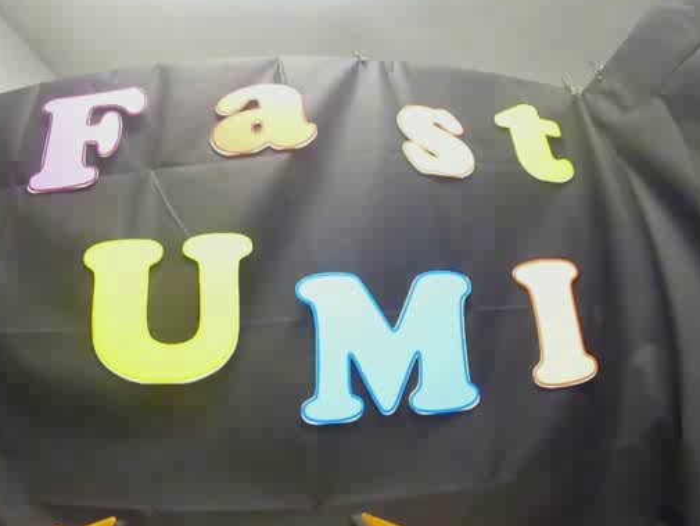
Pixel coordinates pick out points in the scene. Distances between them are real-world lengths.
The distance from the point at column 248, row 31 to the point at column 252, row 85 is 108.2 centimeters.
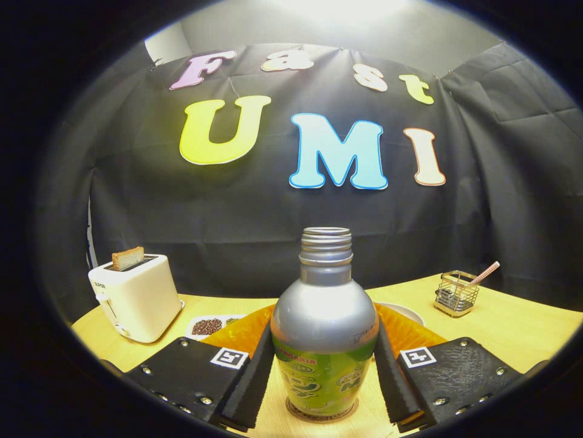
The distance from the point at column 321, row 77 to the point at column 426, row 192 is 65.7 centimeters.
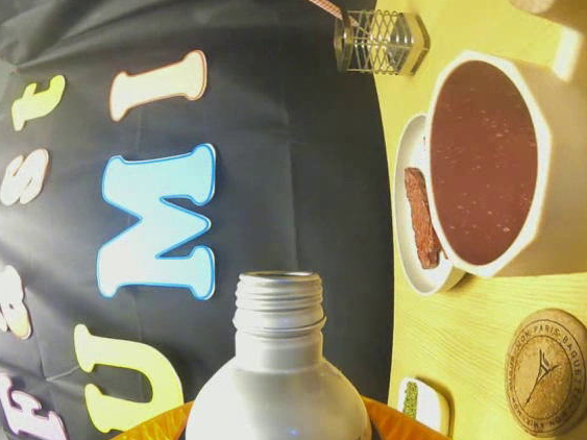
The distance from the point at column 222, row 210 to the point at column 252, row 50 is 43.1 centimeters.
